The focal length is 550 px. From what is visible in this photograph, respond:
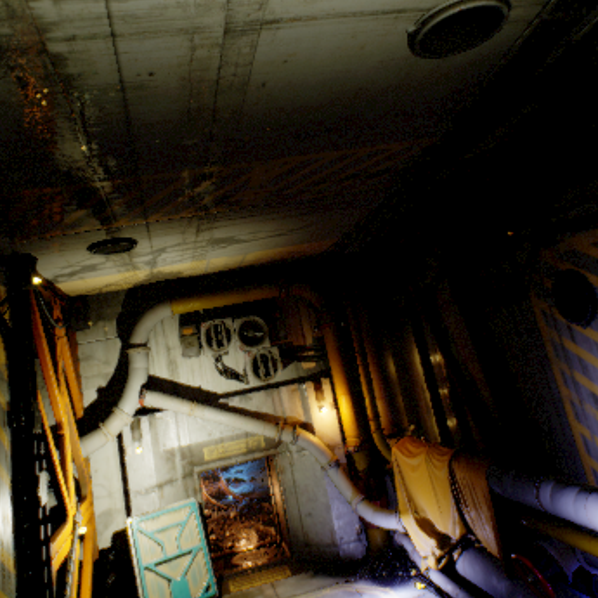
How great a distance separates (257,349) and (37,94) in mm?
10474

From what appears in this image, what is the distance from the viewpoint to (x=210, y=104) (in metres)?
5.00

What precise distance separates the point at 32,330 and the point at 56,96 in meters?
5.84

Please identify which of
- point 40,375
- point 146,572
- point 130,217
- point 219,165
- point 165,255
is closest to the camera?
point 219,165

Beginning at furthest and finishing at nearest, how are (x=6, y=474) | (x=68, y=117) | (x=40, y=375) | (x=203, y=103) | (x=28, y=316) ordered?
(x=40, y=375) → (x=28, y=316) → (x=6, y=474) → (x=203, y=103) → (x=68, y=117)

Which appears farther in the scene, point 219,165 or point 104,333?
point 104,333

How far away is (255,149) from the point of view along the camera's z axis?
6.41 meters

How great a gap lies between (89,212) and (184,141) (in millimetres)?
2432

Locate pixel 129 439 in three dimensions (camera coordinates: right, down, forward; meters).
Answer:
(-4.01, 3.14, 13.30)

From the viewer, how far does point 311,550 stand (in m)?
14.3

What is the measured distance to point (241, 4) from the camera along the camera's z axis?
3596 mm

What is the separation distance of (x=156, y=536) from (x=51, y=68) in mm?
11239

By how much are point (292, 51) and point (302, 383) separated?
10809mm

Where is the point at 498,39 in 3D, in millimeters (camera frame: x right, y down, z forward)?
(1829, -2420, 4954)

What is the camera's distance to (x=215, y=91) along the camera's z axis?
4755mm

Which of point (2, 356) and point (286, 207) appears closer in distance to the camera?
point (2, 356)

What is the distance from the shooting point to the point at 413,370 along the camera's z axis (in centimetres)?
1491

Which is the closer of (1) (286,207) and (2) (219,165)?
(2) (219,165)

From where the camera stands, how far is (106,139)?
526 cm

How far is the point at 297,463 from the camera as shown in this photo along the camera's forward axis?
47.4 feet

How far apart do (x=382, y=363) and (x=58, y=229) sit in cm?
884

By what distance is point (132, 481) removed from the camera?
43.4ft

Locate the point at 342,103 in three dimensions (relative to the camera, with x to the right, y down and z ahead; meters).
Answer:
(0.44, -2.08, 5.61)
